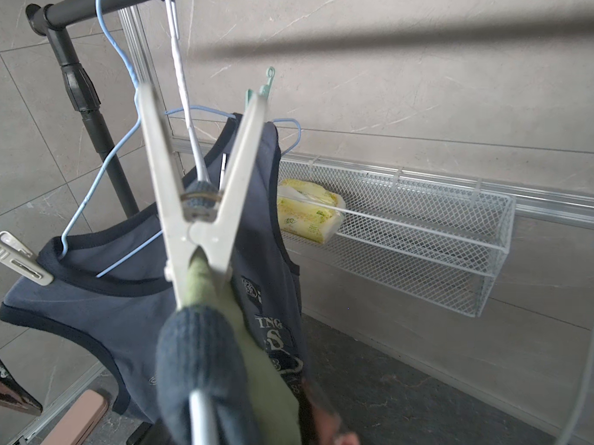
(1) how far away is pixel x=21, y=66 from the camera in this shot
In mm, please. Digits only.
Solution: 485
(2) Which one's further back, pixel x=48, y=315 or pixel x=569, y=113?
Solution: pixel x=569, y=113
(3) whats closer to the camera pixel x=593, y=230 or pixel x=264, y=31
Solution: pixel x=593, y=230
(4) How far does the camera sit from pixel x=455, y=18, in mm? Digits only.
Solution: 400
